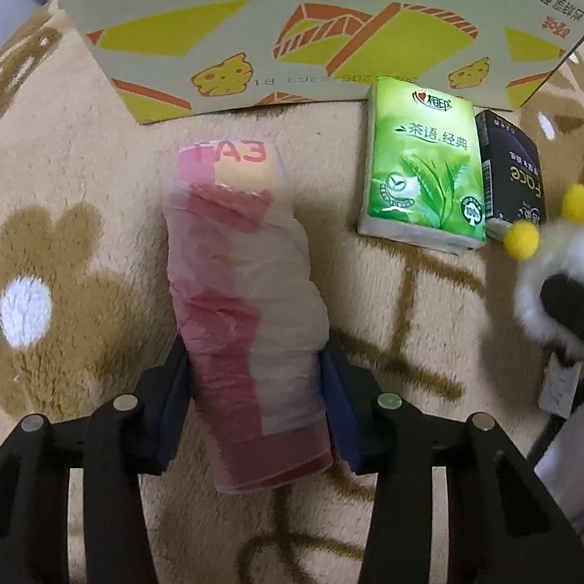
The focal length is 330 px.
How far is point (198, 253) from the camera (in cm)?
10.6
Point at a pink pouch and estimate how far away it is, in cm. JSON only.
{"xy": [248, 307], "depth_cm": 10.1}
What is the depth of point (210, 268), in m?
0.104
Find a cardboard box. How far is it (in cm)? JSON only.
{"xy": [198, 11], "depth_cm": 8.9}
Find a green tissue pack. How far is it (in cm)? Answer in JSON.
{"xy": [424, 185], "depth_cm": 11.2}
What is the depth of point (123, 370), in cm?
12.3
